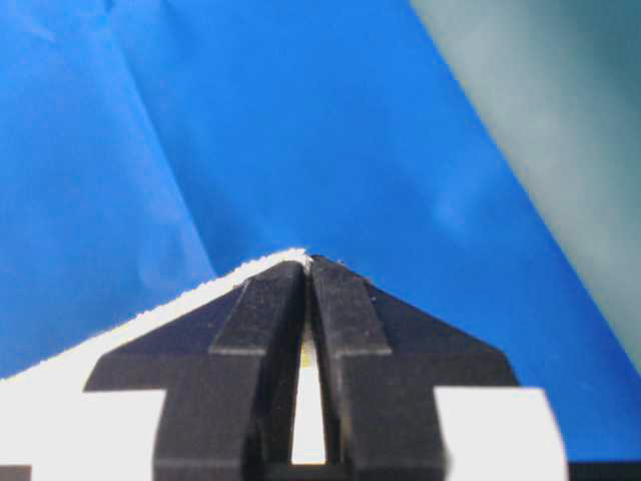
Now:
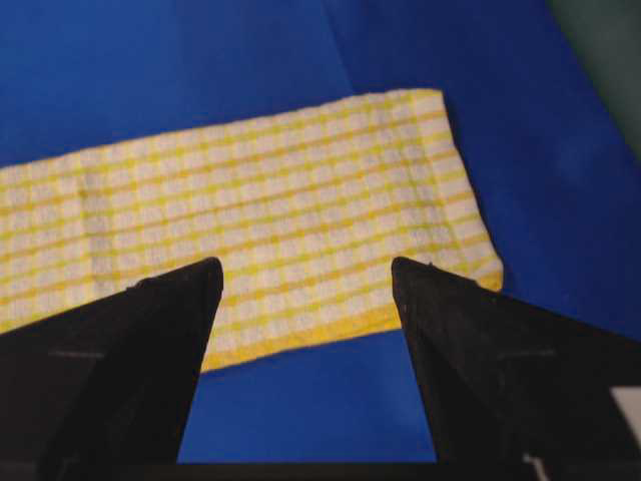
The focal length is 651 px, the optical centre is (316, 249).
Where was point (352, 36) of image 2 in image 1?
[152, 67]
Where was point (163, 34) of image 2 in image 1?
out of view
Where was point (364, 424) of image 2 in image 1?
out of view
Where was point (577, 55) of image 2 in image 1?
[436, 47]
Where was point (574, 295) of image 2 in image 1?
hidden
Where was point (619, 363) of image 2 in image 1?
on the gripper
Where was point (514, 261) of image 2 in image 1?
hidden
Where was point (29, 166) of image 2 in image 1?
out of view
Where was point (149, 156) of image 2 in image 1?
out of view
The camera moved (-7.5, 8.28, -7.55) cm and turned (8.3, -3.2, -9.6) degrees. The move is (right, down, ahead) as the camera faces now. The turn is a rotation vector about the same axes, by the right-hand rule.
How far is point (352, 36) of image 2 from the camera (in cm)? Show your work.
Match in image 1: (152, 67)
Lens distortion: small
With the camera's turn undone = (152, 67) rotated by (-8.3, 3.2, 9.6) degrees = (218, 146)
Shift in x = 218 - 352 = -134 px
Pixels from centre = 218 - 316 = -98 px
Depth = (focal length * move right - pixels from centre * move ahead) / shift = (651 * (-7.5) - (-98) * (-7.55)) / (-134) = (-4882.5 - 739.9) / (-134) = -5622.4 / (-134) = 42.0 cm
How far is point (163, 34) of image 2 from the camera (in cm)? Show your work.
Match in image 1: out of view, so can't triangulate
Estimated depth ≈ 41.6 cm
